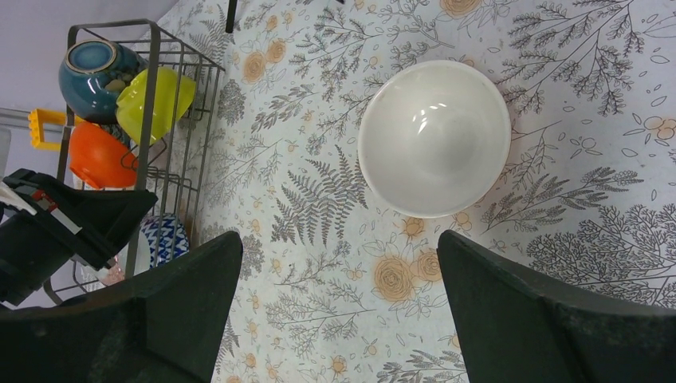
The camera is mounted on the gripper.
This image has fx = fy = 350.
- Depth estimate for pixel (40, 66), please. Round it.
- It's 0.63 m away.
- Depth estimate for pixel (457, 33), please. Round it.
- It's 0.30 m away.
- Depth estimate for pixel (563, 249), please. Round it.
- It's 0.26 m away.
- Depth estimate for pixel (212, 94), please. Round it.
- It's 0.49 m away.
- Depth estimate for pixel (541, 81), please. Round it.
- It's 0.26 m away.
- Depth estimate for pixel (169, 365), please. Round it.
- It's 0.09 m away.
